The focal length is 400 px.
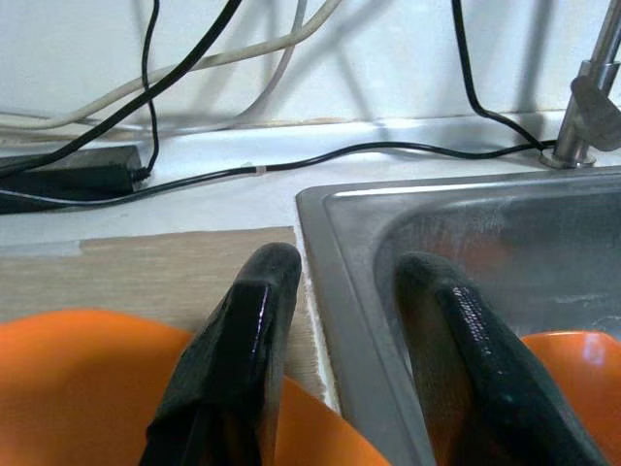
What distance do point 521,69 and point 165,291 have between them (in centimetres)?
39.1

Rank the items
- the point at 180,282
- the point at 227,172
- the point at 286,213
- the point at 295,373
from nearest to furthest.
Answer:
the point at 295,373
the point at 180,282
the point at 286,213
the point at 227,172

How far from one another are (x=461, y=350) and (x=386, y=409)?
104mm

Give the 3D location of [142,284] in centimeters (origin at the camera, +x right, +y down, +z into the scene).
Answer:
(-10.0, 3.1, 22.8)

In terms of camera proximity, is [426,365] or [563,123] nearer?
[426,365]

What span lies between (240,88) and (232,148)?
0.180ft

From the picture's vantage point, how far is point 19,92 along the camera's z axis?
33.1 centimetres

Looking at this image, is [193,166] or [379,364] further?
[193,166]

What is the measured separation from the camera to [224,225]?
0.291 metres

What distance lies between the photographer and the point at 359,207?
308 mm

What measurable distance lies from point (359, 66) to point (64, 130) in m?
0.271

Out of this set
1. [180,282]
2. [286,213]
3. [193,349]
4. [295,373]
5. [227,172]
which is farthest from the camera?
[227,172]

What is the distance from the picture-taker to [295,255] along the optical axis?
0.336 ft

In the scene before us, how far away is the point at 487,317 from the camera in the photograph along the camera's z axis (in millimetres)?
69

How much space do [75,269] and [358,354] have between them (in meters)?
0.185

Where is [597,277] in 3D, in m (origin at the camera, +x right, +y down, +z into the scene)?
(0.277, 0.043, 0.375)

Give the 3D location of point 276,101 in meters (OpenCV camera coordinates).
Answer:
(-0.035, -0.126, 0.375)

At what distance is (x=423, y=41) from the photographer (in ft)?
1.193

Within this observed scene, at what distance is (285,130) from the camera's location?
38.5 cm

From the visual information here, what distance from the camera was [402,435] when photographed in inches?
5.70

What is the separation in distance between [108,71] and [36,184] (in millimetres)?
111

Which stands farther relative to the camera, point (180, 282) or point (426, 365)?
point (180, 282)

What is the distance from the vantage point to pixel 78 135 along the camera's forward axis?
13.28 inches
